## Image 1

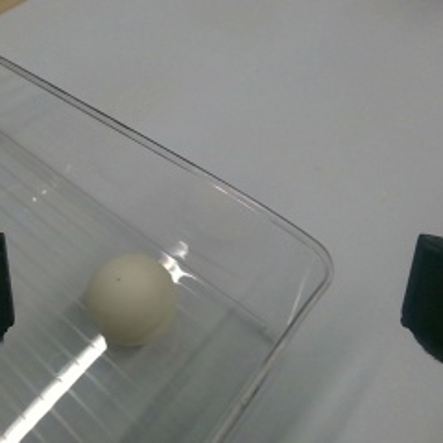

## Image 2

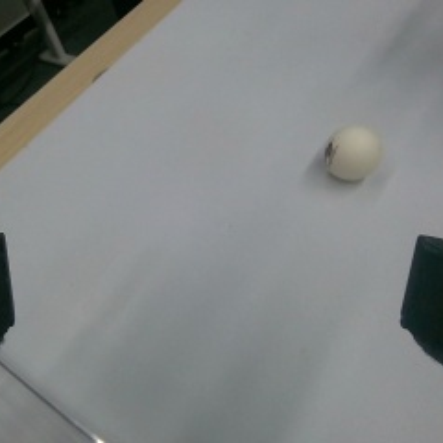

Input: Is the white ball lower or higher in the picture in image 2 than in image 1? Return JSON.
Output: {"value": "higher"}
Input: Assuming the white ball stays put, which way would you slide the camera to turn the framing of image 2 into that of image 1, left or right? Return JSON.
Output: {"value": "right"}
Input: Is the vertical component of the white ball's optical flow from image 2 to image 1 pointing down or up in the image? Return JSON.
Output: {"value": "down"}
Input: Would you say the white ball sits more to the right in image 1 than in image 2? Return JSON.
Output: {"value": "no"}
